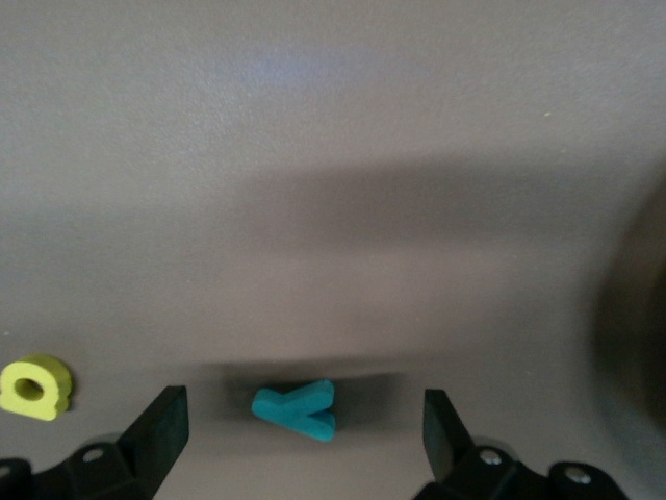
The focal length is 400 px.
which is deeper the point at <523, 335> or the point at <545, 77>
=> the point at <523, 335>
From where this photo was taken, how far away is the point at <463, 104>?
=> 13.7 cm
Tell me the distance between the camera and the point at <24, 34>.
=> 13.7 cm
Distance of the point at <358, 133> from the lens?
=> 14.1 cm
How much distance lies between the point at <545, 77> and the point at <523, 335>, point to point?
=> 9.4 cm
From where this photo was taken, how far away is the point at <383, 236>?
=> 14.9 cm
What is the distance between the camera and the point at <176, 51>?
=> 13.7 cm
